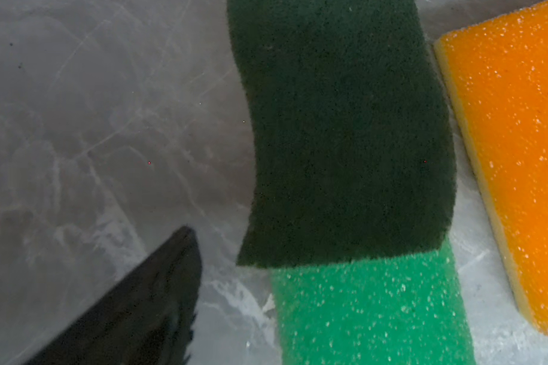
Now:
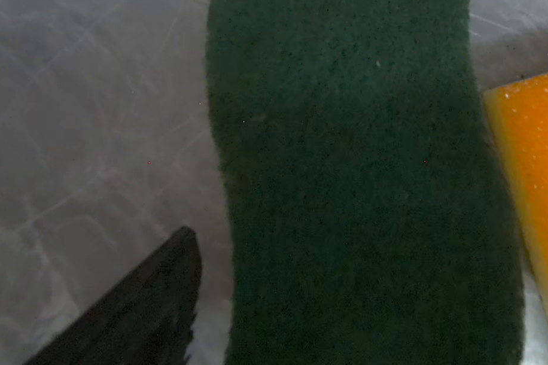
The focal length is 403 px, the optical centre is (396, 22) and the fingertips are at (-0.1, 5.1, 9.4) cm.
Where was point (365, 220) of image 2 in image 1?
[344, 112]
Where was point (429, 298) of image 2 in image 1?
[389, 161]
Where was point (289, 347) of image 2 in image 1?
[295, 194]
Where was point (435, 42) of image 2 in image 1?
out of view
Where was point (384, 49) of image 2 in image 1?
out of view
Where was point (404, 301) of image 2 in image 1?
[372, 163]
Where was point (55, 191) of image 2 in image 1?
[103, 129]
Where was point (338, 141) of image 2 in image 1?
[324, 60]
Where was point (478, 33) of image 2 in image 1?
out of view
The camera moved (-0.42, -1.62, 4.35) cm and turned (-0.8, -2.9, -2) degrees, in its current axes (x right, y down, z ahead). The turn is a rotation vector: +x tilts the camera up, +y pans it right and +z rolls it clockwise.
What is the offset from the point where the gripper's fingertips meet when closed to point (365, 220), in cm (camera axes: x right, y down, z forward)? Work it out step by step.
Same point in image 1: (344, 112)
Lens distortion: small
Corrected for the turn = (344, 112) rotated by (0.8, 2.9, 2) degrees = (362, 104)
Disparity in y = 104 - 220 = -116 px
Pixels from centre = 104 - 22 = 82 px
Depth = (focal length * move down - pixels from centre * move ahead) / disparity = (403 * (-1.62) - 82 * 4.35) / (-116) = (-652.86 - 356.7) / (-116) = -1009.56 / (-116) = 8.7 cm
Right of the camera ≈ -0.7 cm
Down from the camera ≈ 4.0 cm
From the fingertips = (right, down, depth) - fingertips = (-0.7, 4.0, 8.7) - (-0.1, 5.1, 9.4) = (-0.6, -1.1, -0.7) cm
Between the fingers? maybe
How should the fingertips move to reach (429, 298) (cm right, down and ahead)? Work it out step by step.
Same point in image 1: (389, 161)
Lens distortion: small
Corrected for the turn = (389, 161) rotated by (0.8, 2.9, 2) degrees = (405, 155)
Disparity in y = 155 - 298 = -143 px
Pixels from centre = 155 - 22 = 133 px
Depth = (focal length * move down - pixels from centre * move ahead) / disparity = (403 * (-1.62) - 133 * 4.35) / (-143) = (-652.86 - 578.55) / (-143) = -1231.41 / (-143) = 8.6 cm
Right of the camera ≈ 0.7 cm
Down from the camera ≈ 5.5 cm
From the fingertips = (right, down, depth) - fingertips = (0.7, 5.5, 8.6) - (-0.1, 5.1, 9.4) = (0.8, 0.4, -0.8) cm
Between the fingers? yes
